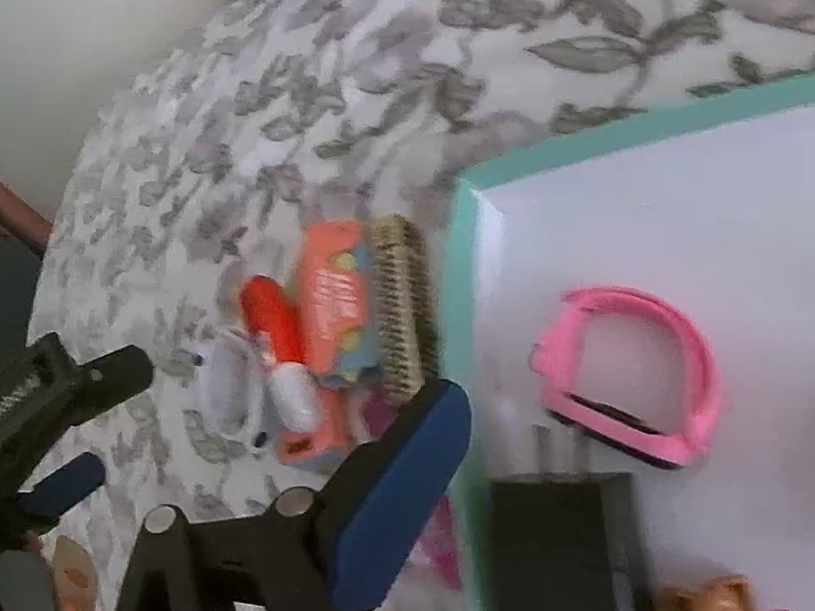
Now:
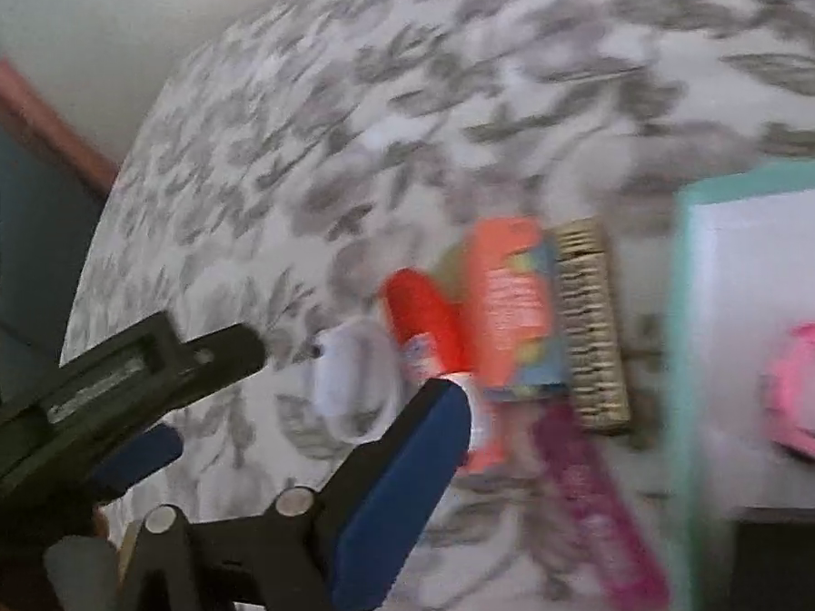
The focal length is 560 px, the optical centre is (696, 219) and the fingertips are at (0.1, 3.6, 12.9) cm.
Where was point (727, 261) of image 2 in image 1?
[507, 238]
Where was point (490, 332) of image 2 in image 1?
[317, 326]
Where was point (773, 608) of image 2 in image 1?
[539, 570]
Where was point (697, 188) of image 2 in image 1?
[475, 171]
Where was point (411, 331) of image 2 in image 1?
[256, 333]
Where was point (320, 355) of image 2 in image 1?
[200, 366]
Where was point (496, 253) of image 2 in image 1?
[323, 254]
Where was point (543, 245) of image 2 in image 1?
[363, 243]
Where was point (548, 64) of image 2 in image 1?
[381, 78]
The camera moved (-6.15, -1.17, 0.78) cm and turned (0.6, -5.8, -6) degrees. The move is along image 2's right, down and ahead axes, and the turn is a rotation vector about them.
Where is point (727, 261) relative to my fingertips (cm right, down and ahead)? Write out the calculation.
Match in image 1: (507, 238)
Lens distortion: small
With the camera's turn undone = (507, 238) rotated by (-0.6, 5.8, 6) degrees = (567, 227)
Disparity in x = 567 − 727 = -160 px
Pixels from centre = 567 − 696 = -129 px
Depth = (focal length × move right − pixels from centre × move ahead) / disparity = (560 × (-6.15) − (-129) × 0.78) / (-160) = (-3444 − (-100.62)) / (-160) = -3343.38 / (-160) = 20.9 cm
Right of the camera = (x − centre x) × depth / focal length = (727 − 696) × 20.9 / 560 = 1.2 cm
Down from the camera = (y − centre y) × depth / focal length = (261 − 219) × 20.9 / 560 = 1.6 cm
From the fingertips = (right, down, depth) − fingertips = (1.2, 1.6, 20.9) − (0.1, 3.6, 12.9) = (1.1, -2.0, 8.0) cm
Would closing now pinch that exact spot? no
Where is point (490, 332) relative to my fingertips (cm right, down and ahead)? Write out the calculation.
Match in image 1: (317, 326)
Lens distortion: too large to triangulate
Estimated depth ≈ 18.7 cm
Right of the camera ≈ -7.4 cm
Down from the camera ≈ 4.0 cm
From the fingertips = (right, down, depth) − fingertips = (-7.4, 4.0, 18.7) − (0.1, 3.6, 12.9) = (-7.5, 0.4, 5.8) cm
Would closing now pinch that exact spot? no
